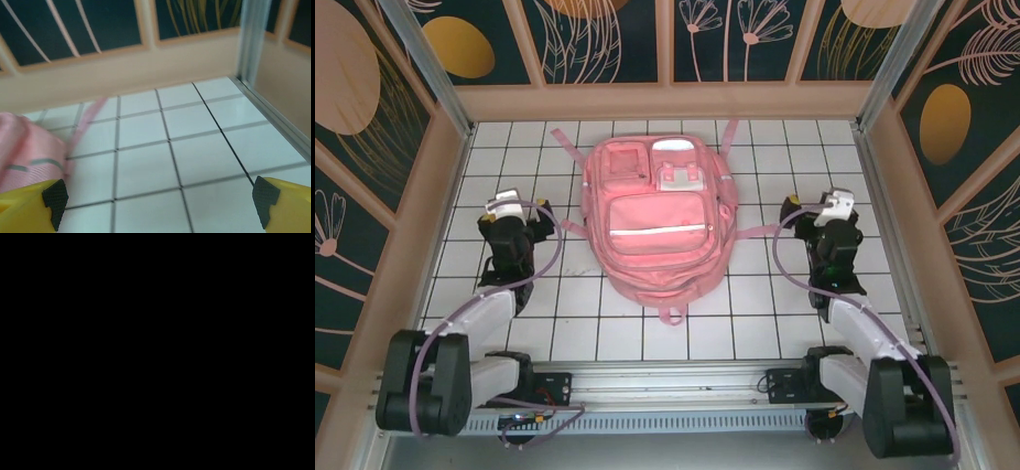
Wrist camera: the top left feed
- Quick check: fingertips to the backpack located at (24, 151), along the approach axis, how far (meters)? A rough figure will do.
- roughly 0.17m
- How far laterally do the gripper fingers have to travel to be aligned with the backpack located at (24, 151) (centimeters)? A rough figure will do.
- left: 20cm
